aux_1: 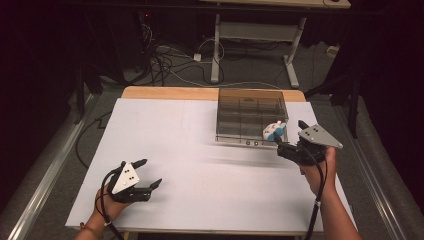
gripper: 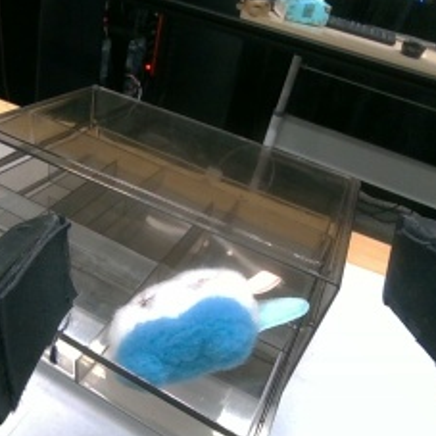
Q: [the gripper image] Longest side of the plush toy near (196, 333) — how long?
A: 8.5 centimetres
